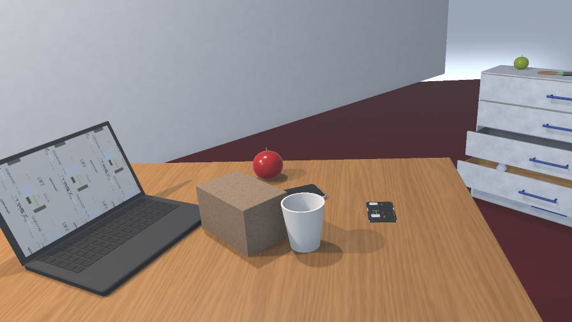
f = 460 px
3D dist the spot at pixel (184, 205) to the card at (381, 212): 414 mm
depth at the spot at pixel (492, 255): 758 mm
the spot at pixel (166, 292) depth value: 726 mm
